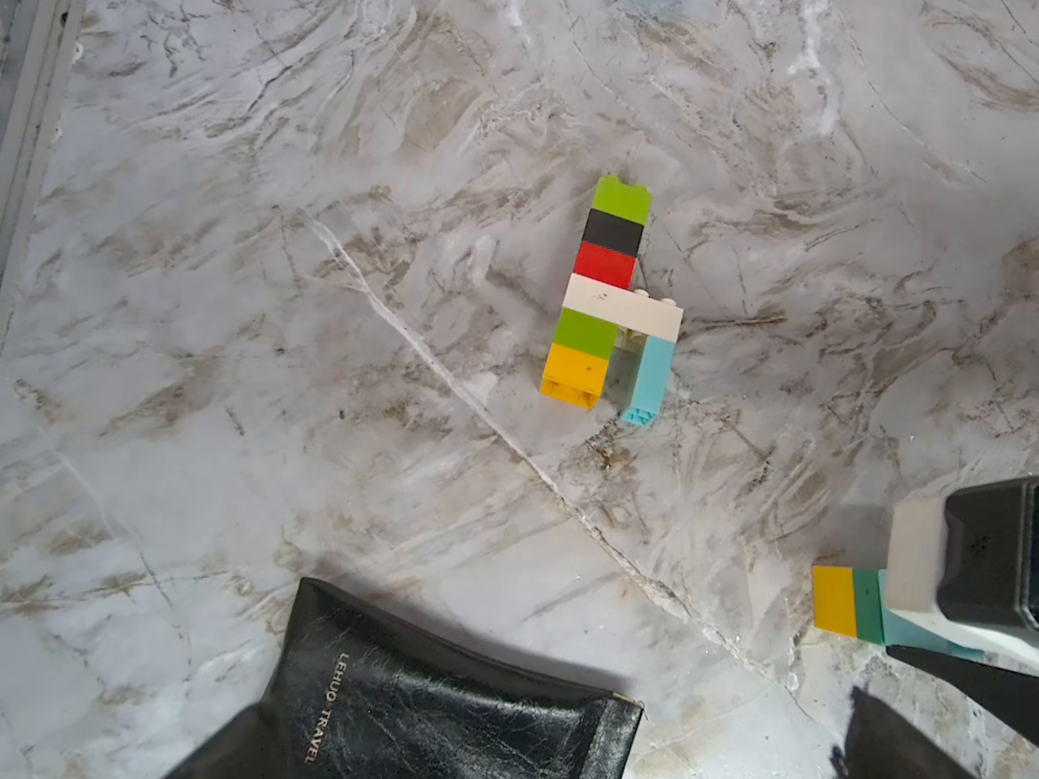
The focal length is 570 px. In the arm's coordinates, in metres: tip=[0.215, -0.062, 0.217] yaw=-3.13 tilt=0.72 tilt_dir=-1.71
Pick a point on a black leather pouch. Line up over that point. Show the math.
Black leather pouch: pixel (464, 747)
Spot straight below the gripper: (515, 612)
Error right in the image ≈ -0.025 m
Error up in the image ≈ -0.055 m
Image right, in the arm's axes = (cos(yaw), sin(yaw)) = (cos(-3.13), sin(-3.13)) = (-1.000, -0.012)
Image up, in the arm's axes = (-sin(yaw), cos(yaw)) = (0.012, -1.000)
Move = error right × image right + error up × image up = -0.025 × (-1.000, -0.012) + (-0.055) × (0.012, -1.000) = (0.024, 0.055) m
Goal = tip + move = (0.215, -0.062) + (0.024, 0.055) = (0.239, -0.007) m
Length of the move = √(0.024² + 0.055²) = 0.060 m
Lined up to begin with (within 0.02 m)? 0.060 ≥ 0.02, so no
